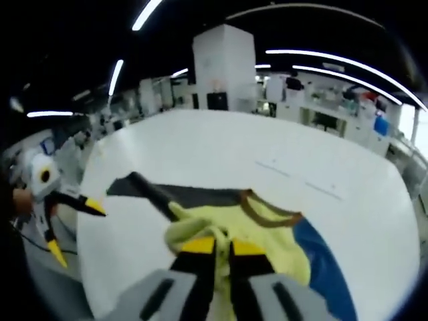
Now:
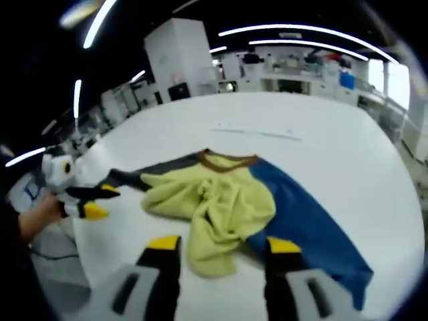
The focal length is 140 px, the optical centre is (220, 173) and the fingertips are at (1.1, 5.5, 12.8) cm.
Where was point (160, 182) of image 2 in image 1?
[189, 217]
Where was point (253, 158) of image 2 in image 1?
[297, 217]
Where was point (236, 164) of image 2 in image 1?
[280, 220]
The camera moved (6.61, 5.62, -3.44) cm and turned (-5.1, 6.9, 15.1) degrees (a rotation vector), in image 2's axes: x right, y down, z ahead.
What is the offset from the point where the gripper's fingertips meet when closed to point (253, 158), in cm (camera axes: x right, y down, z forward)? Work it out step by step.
Same point in image 1: (297, 217)
Lens distortion: too large to triangulate
Depth ≈ 29.3 cm
Right of the camera ≈ 7.1 cm
Down from the camera ≈ -3.1 cm
From the fingertips = (right, down, depth) - fingertips = (7.1, -3.1, 29.3) - (1.1, 5.5, 12.8) = (6.0, -8.6, 16.5) cm
Between the fingers? no
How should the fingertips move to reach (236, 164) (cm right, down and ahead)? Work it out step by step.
Same point in image 1: (280, 220)
Lens distortion: too large to triangulate
Depth ≈ 29.1 cm
Right of the camera ≈ 3.4 cm
Down from the camera ≈ -1.7 cm
From the fingertips = (right, down, depth) - fingertips = (3.4, -1.7, 29.1) - (1.1, 5.5, 12.8) = (2.3, -7.2, 16.3) cm
Between the fingers? no
